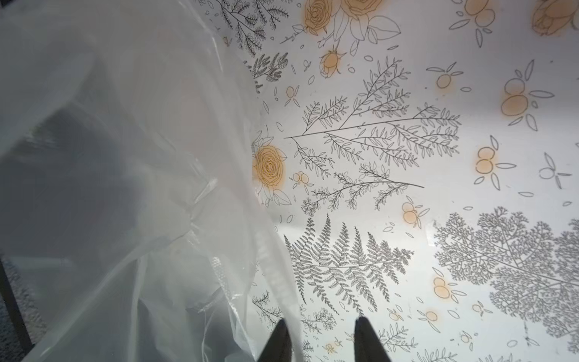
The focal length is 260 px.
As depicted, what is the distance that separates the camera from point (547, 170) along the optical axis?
5.30 inches

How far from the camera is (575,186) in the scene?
128 millimetres

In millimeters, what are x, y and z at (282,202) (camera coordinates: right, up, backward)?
(-6, -23, -280)

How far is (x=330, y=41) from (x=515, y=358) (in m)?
0.262

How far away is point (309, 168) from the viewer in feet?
0.811

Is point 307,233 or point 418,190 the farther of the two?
point 307,233

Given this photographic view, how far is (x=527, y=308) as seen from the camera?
0.153 meters

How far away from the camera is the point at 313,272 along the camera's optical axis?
0.272m

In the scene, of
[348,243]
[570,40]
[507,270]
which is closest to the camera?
[570,40]

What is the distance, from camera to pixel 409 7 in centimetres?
16.6

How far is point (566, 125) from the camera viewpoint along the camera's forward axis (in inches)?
4.96

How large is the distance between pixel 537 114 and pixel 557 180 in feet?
0.125

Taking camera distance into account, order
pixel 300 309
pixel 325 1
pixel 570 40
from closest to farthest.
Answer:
pixel 570 40 < pixel 325 1 < pixel 300 309

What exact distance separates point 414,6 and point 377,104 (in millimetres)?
62

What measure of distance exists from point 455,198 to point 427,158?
0.108ft

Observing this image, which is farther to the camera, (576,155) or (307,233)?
(307,233)

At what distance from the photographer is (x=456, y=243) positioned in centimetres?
17.4

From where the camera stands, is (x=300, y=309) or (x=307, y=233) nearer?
(x=307, y=233)

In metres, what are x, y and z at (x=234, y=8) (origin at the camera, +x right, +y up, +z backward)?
(-0.053, 0.160, -0.267)

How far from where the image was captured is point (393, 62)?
179 mm

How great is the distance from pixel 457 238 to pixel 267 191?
0.623 feet

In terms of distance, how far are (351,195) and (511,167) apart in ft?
0.380

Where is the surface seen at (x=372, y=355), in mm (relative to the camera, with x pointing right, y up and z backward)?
(24, -48, -72)
